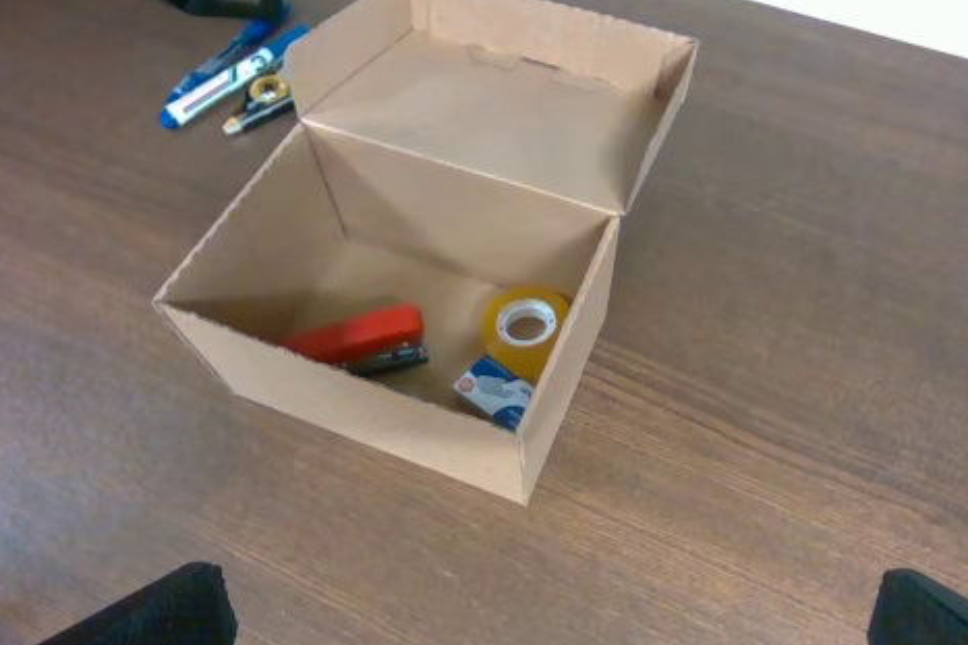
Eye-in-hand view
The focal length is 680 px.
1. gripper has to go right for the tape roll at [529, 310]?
nope
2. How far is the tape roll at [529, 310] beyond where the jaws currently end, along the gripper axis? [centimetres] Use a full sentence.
Looking down the gripper's axis, the fingertips are behind the tape roll at [529, 310] by 31.8 centimetres.
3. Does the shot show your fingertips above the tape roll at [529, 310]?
Nope.
